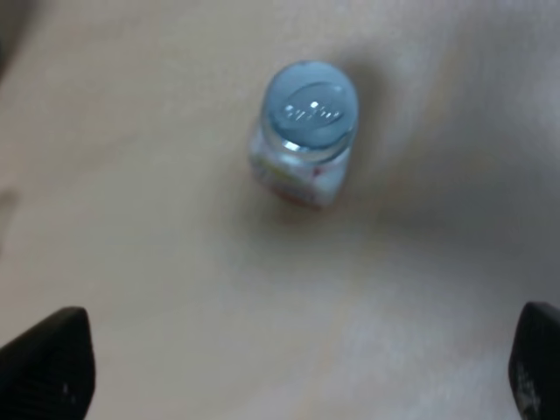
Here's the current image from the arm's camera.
<question>Give me the range from the camera to the spot at (516, 73).
A: 4 centimetres B: 15 centimetres C: 8 centimetres D: 26 centimetres</question>
<answer>D</answer>
<question>Can you tell how far the spot at (262, 41) is from the camera?
A: 54 centimetres B: 106 centimetres C: 27 centimetres D: 208 centimetres</question>
<answer>C</answer>
<question>Checking: how far is the spot at (165, 241) from my camera right now?
A: 15 centimetres B: 39 centimetres C: 25 centimetres D: 10 centimetres</question>
<answer>C</answer>
<question>How far from the camera would you say the spot at (14, 201) is?
A: 25 centimetres B: 12 centimetres</question>
<answer>A</answer>
<question>What distance separates the spot at (248, 400) from the camera?
A: 22 centimetres B: 61 centimetres C: 14 centimetres D: 37 centimetres</question>
<answer>A</answer>
<question>In this photo, does the spot at (68, 245) lie less than 10 centimetres from the point the shot was taken from?
A: No B: Yes</question>
<answer>A</answer>
<question>How far does the spot at (516, 171) lie from the point of view of this shot?
A: 51 centimetres B: 25 centimetres</question>
<answer>B</answer>
